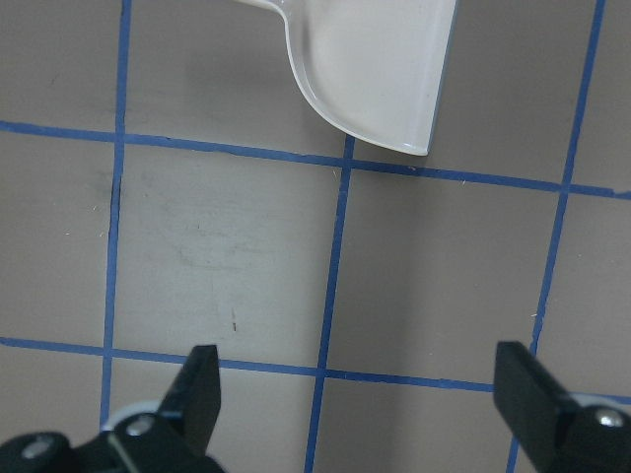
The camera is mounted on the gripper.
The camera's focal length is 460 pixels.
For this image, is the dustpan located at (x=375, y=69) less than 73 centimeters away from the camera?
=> yes
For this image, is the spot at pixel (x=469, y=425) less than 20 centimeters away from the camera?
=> no
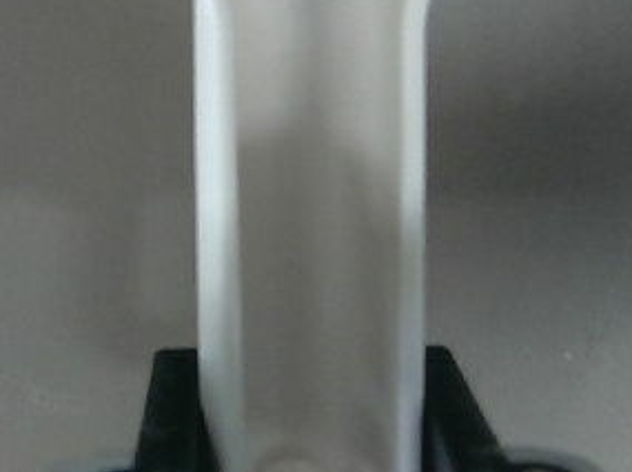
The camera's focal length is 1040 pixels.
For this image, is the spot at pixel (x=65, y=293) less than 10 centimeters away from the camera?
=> no
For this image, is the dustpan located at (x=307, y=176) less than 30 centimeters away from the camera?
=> yes
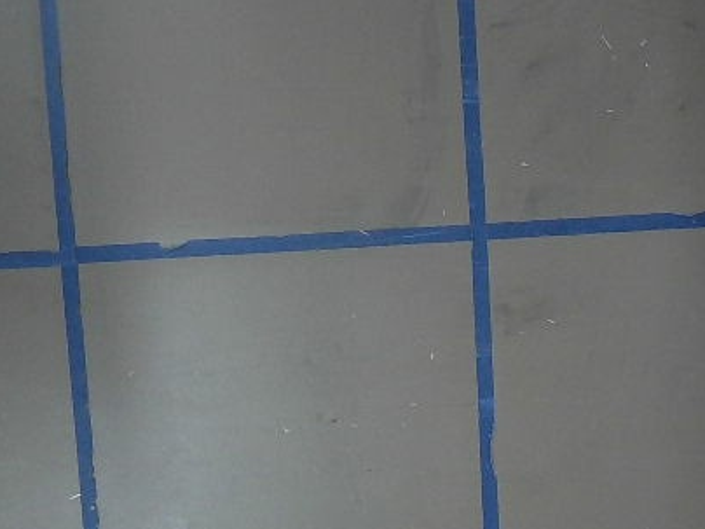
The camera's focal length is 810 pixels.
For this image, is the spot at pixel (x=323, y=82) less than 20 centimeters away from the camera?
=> no
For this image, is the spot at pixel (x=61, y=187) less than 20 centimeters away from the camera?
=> no
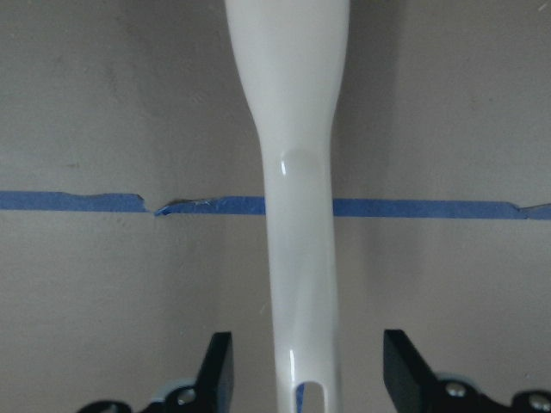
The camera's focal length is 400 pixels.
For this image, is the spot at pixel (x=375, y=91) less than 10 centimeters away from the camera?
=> no
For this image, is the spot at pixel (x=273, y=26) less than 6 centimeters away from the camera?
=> no
